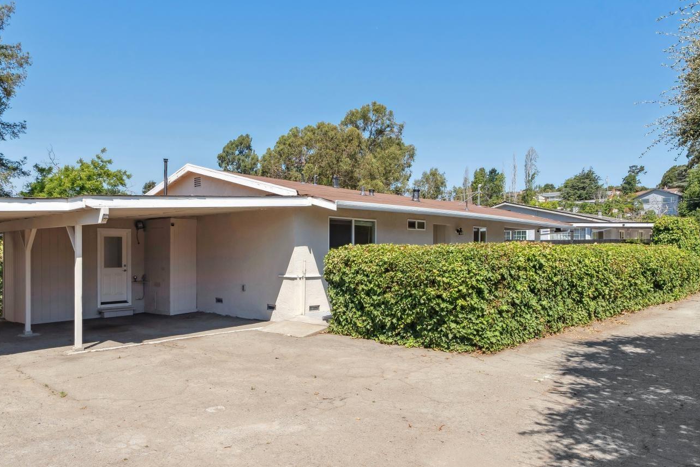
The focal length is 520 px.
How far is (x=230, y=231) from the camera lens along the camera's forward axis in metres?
13.0

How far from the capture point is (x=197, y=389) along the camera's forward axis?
6.54m

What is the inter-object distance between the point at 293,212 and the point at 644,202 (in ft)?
236

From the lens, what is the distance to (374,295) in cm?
982

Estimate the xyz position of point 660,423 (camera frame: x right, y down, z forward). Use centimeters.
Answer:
(320, 198, 557)

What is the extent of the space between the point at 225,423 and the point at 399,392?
229 centimetres

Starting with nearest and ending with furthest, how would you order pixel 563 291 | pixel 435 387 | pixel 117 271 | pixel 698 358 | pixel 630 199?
pixel 435 387
pixel 698 358
pixel 563 291
pixel 117 271
pixel 630 199

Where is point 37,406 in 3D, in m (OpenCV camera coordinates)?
(-3.65, 2.02, 5.67)

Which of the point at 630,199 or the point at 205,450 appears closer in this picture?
the point at 205,450

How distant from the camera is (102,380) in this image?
22.4 feet

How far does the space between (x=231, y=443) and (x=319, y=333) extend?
580 centimetres

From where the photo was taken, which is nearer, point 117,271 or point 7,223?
point 7,223

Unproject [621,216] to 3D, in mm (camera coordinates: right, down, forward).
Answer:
(25175, -1520, 50636)

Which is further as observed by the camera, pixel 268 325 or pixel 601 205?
pixel 601 205

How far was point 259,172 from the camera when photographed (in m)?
39.7

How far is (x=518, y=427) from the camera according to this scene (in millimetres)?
5330

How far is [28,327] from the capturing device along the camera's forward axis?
10.3 meters

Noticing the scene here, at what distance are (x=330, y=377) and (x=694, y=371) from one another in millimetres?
5363

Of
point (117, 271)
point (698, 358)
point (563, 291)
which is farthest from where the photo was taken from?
point (117, 271)

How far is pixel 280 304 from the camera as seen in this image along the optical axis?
12.0 meters

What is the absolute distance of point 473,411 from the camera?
5.83 metres

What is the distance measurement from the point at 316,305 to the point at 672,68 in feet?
26.4

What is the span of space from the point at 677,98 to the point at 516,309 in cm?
404
